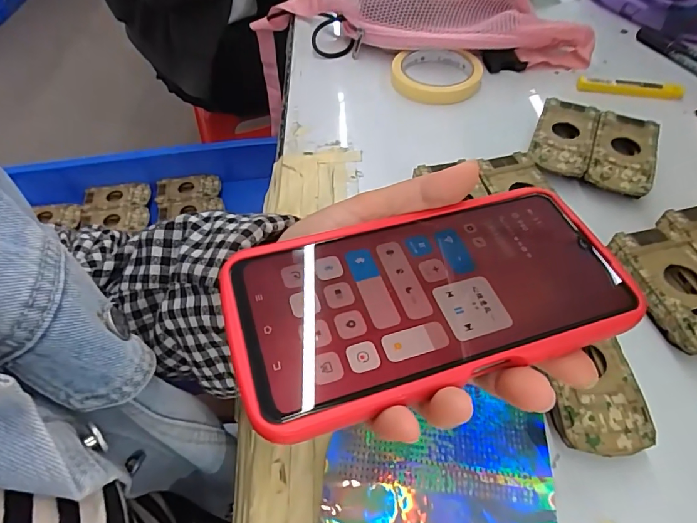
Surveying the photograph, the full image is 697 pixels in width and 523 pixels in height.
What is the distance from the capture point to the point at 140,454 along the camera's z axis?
264 mm

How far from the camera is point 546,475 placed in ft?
0.802

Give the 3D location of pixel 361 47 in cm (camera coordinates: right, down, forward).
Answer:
(1.5, -25.2, 51.3)

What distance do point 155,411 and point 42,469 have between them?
2.61 inches

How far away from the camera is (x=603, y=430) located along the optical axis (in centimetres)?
23.8

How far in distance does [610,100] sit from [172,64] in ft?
2.475

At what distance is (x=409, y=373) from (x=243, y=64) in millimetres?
812

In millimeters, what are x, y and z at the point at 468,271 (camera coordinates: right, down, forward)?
(52, 4, 189)

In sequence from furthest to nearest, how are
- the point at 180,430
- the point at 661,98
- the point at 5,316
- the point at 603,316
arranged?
the point at 661,98
the point at 180,430
the point at 603,316
the point at 5,316

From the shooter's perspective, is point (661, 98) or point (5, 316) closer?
point (5, 316)

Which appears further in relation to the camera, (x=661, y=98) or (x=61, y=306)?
(x=661, y=98)

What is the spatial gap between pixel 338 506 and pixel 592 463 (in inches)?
5.78

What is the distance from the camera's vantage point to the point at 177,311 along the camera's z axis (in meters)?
0.217

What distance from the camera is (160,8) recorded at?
2.335 feet

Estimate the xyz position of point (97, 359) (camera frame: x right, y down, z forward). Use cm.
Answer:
(-10.1, 3.9, 17.4)

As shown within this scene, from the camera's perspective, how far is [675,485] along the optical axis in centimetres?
23.9

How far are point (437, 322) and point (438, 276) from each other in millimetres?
23

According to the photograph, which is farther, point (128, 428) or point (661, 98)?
point (661, 98)

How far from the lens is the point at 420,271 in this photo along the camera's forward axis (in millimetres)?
187

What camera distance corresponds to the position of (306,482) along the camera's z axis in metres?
0.242

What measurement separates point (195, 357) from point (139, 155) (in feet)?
1.817

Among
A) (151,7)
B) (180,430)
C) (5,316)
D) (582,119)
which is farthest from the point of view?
(151,7)

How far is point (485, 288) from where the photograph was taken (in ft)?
0.598
